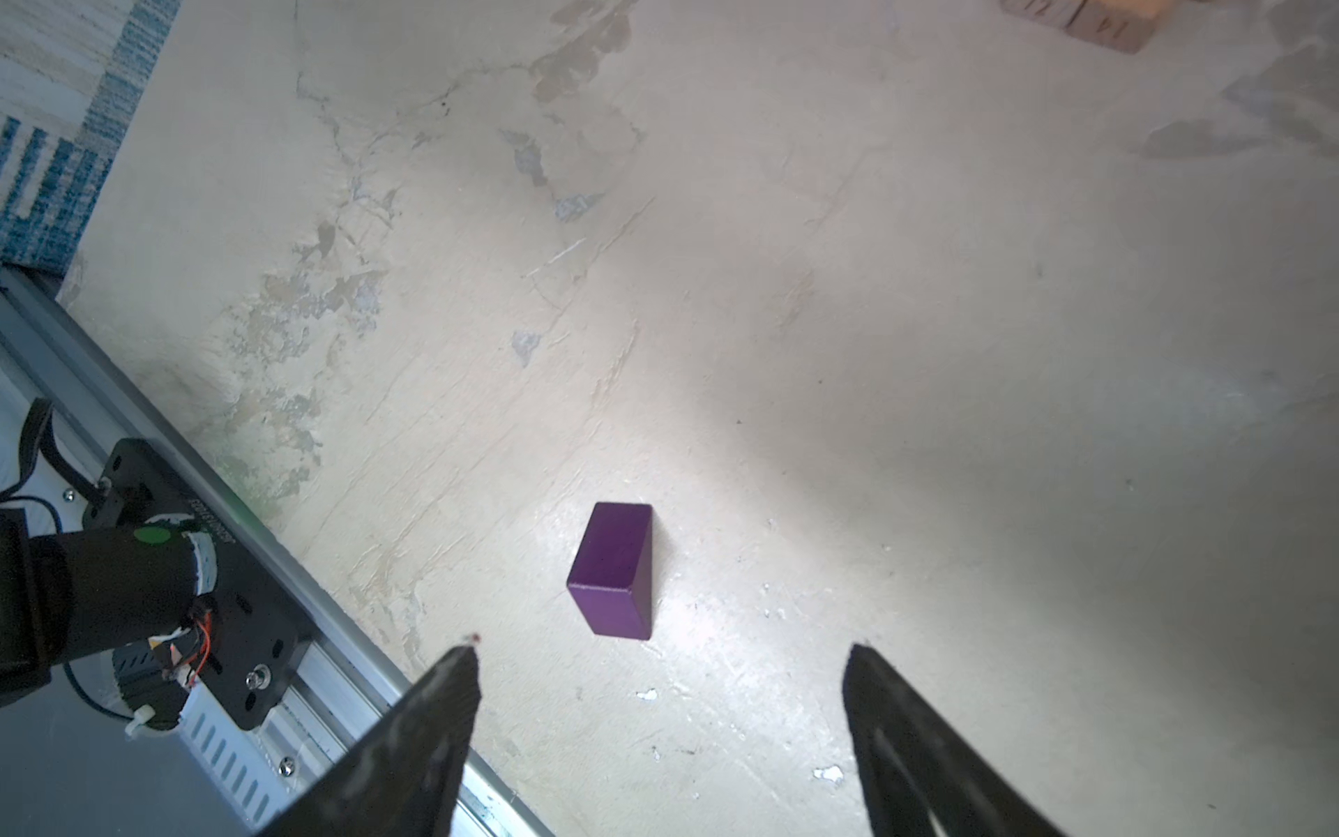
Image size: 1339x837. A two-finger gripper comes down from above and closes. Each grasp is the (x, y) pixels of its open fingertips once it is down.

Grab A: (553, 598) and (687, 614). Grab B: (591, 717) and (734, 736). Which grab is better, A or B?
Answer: A

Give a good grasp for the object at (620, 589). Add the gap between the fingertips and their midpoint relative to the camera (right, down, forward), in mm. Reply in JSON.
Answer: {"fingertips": [[547, 571], [697, 568]], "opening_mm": 73, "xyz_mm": [-19, 68, 215]}

